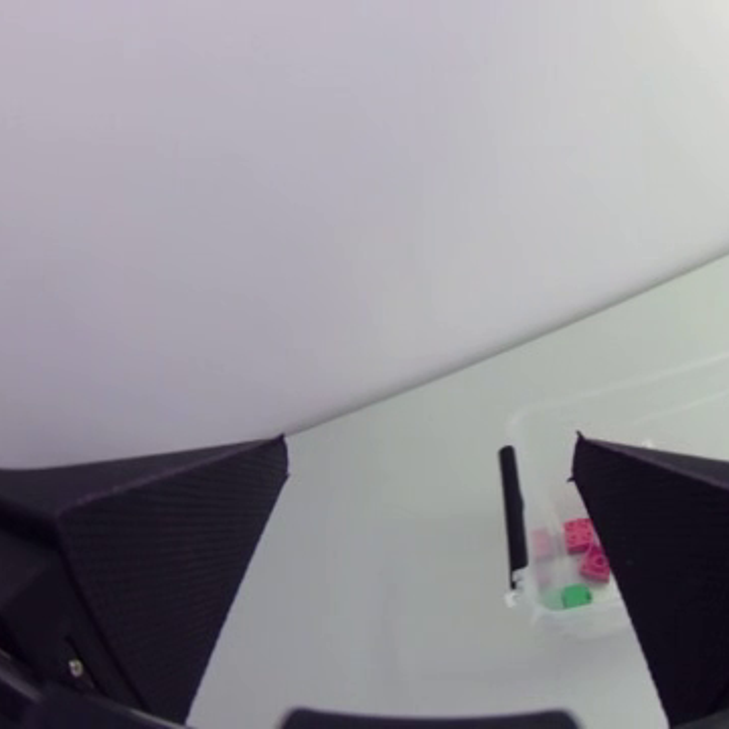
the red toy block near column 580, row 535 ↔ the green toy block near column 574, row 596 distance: 68 millimeters
